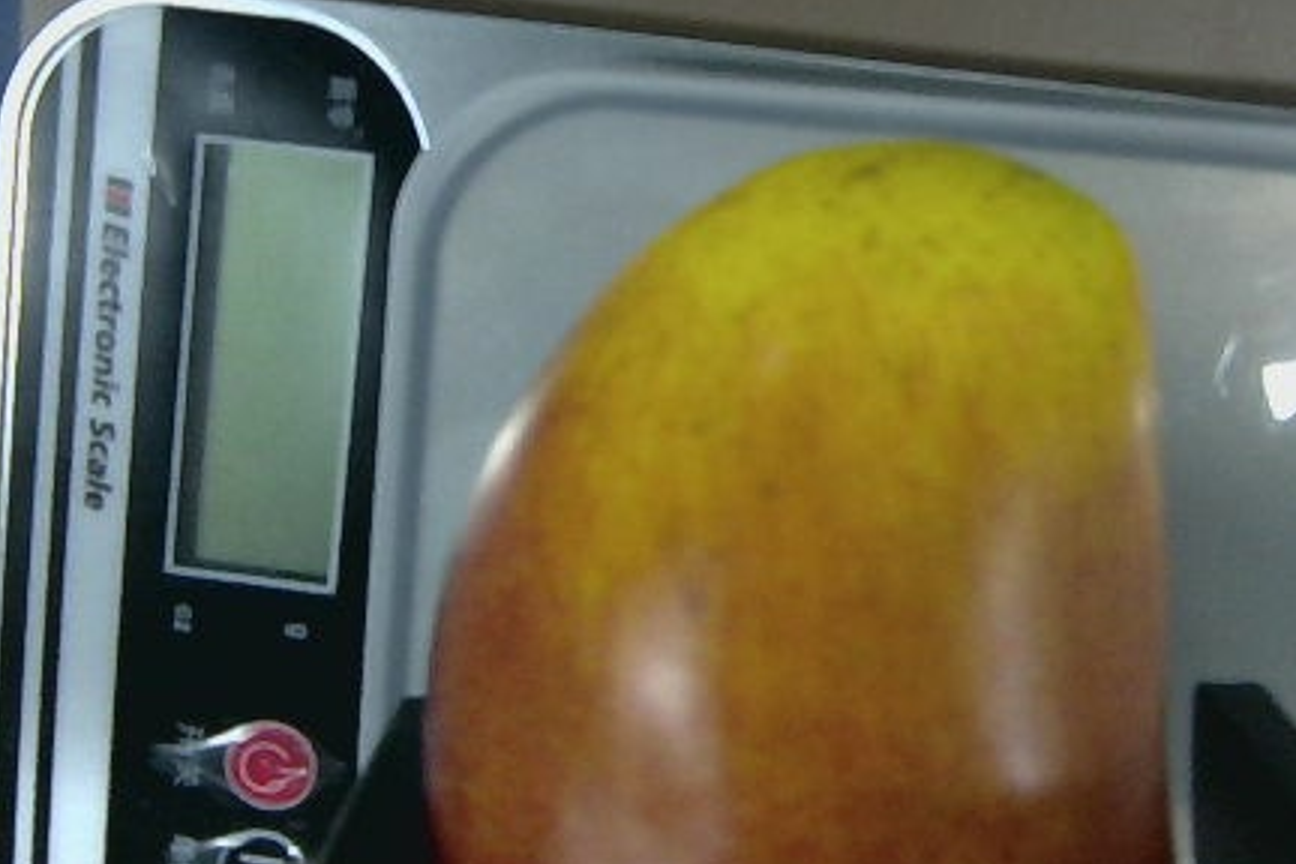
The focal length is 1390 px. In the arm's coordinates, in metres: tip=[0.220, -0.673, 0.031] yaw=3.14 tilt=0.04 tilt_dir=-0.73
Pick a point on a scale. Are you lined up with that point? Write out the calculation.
Scale: pixel (304, 232)
Spot straight below the gripper: (815, 635)
Offset right in the image ≈ -0.060 m
Offset up in the image ≈ 0.059 m
Image right, in the arm's axes = (cos(yaw), sin(yaw)) = (cos(3.14), sin(3.14)) = (-1.000, 0.002)
Image up, in the arm's axes = (-sin(yaw), cos(yaw)) = (-0.002, -1.000)
Move = offset right × image right + offset up × image up = -0.060 × (-1.000, 0.002) + 0.059 × (-0.002, -1.000) = (0.060, -0.059) m
Goal = tip + move = (0.220, -0.673) + (0.060, -0.059) = (0.280, -0.732) m
Distance to move = √(0.060² + (-0.059)²) = 0.084 m
Lined up (within 0.02 m)? 0.084 ≥ 0.02, so no
